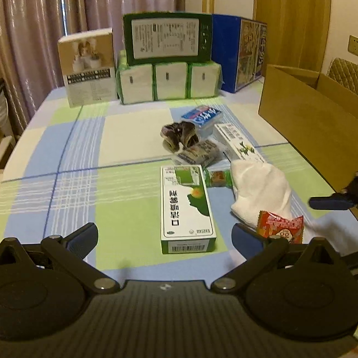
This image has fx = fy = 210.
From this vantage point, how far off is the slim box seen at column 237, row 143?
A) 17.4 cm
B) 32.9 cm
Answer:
B
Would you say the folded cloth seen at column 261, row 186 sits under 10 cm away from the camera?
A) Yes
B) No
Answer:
B
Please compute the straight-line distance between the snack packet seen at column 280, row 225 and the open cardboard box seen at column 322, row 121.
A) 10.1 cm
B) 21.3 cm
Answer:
B
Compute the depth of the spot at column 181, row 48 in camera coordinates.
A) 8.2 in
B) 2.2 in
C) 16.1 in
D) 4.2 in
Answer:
C
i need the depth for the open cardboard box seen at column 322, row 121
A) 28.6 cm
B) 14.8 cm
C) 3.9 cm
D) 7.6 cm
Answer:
A
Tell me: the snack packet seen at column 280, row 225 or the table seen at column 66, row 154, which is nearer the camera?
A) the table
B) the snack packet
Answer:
B
